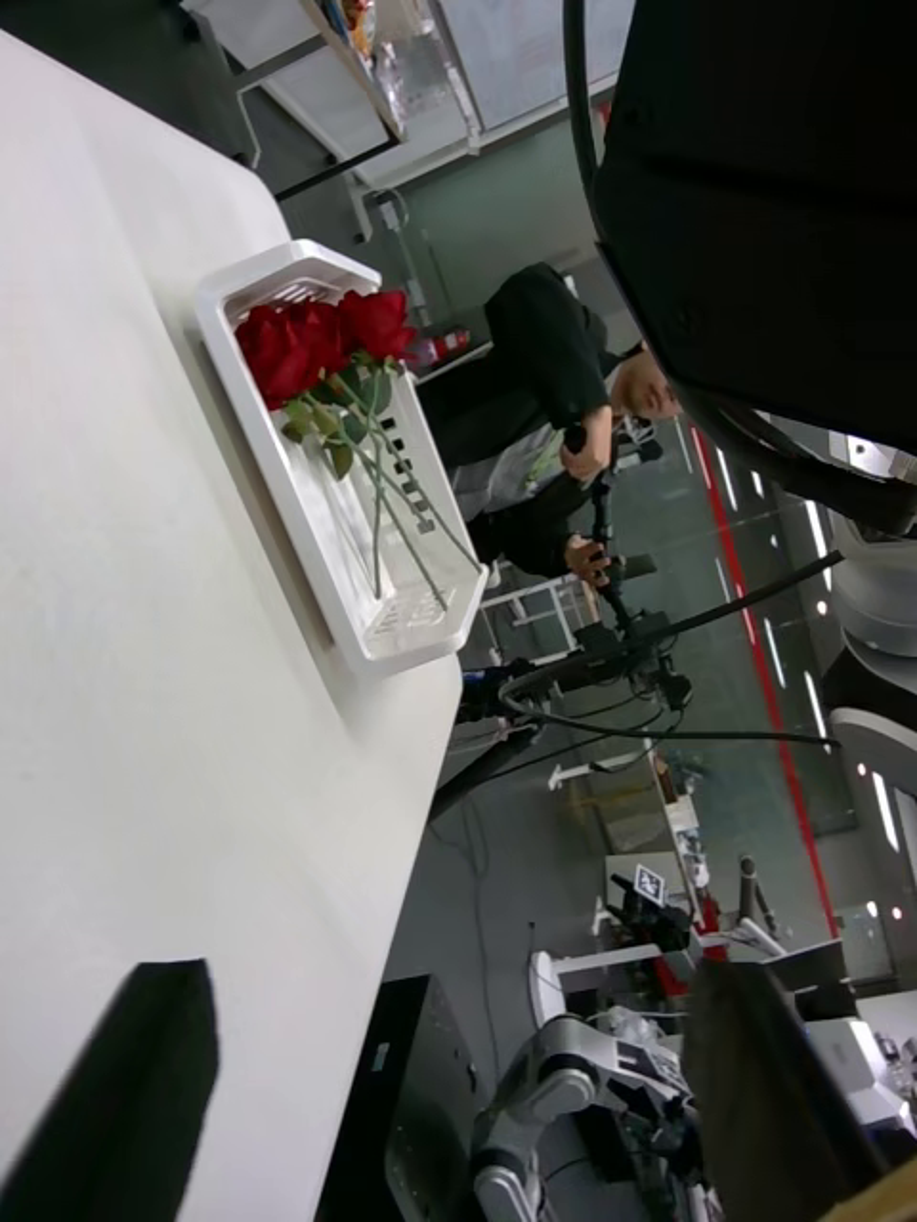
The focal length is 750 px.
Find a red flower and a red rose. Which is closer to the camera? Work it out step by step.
Red flower: at (285, 354), depth ≈ 61.2 cm
Red rose: at (377, 325), depth ≈ 70.4 cm
Depths: 61.2 < 70.4
Closer to the camera: red flower
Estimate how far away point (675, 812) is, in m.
5.513
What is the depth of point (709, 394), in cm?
8.6
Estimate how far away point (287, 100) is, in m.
3.692
